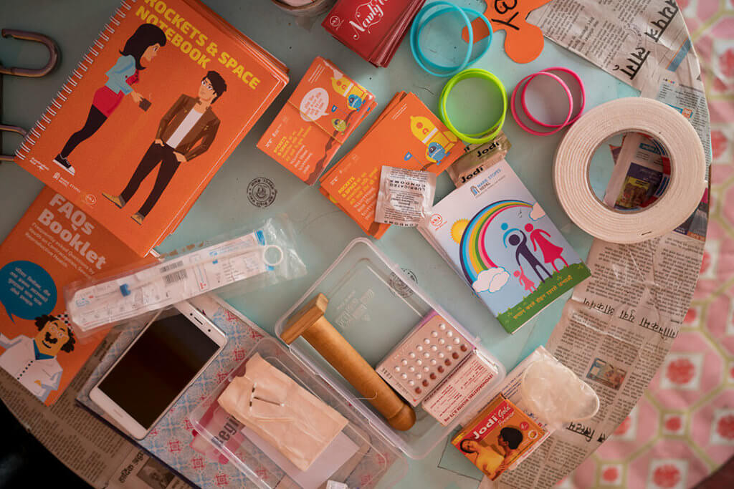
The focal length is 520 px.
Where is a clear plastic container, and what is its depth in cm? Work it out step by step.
Pixel: (376, 333)
Endpoints: (337, 258), (440, 440)
Span in pixels = sqrt((440 - 337)^2 + (440 - 258)^2) = 209 px
Physical span ≈ 22.4 cm
Distance from the camera = focal length * physical span / span in pixels = 520 * 22.4 / 209 = 55.7 cm
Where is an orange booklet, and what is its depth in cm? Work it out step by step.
Pixel: (390, 149)
Endpoints: (337, 205), (435, 117)
Span in pixels = sqrt((435 - 337)^2 + (205 - 117)^2) = 132 px
Physical span ≈ 13.3 cm
Distance from the camera = focal length * physical span / span in pixels = 520 * 13.3 / 132 = 52.4 cm
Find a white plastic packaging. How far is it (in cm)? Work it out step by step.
Pixel: (187, 276)
Endpoints: (68, 311), (293, 245)
Span in pixels = sqrt((293 - 68)^2 + (311 - 245)^2) = 234 px
Physical span ≈ 23.7 cm
Distance from the camera = focal length * physical span / span in pixels = 520 * 23.7 / 234 = 52.7 cm
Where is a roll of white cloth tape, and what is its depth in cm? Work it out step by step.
Pixel: (621, 124)
Endpoints: (556, 190), (702, 150)
Span in pixels = sqrt((702 - 556)^2 + (190 - 150)^2) = 151 px
Physical span ≈ 14.4 cm
Distance from the camera = focal length * physical span / span in pixels = 520 * 14.4 / 151 = 49.6 cm
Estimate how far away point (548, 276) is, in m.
0.538
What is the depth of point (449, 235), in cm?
53.7
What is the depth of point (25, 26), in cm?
53.4
